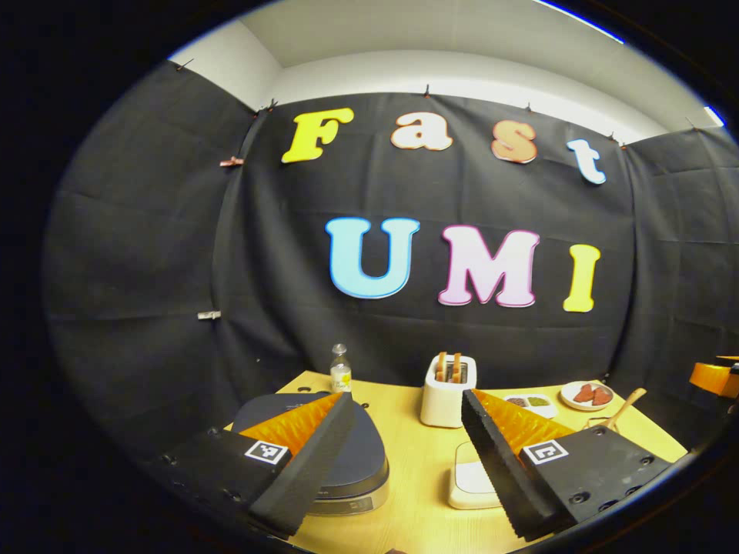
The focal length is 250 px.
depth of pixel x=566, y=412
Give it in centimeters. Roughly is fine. I'd say 43 centimeters.
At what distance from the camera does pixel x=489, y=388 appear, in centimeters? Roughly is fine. Pixel x=489, y=388 sits about 71 centimeters away.
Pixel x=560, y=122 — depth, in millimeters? Looks like 618 millimeters.
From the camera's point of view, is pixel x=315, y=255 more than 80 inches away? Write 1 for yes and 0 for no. 0
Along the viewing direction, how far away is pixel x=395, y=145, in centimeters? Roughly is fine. Looks like 82 centimeters.
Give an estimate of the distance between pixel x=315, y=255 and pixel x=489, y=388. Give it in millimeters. The distance is about 842 millimeters.
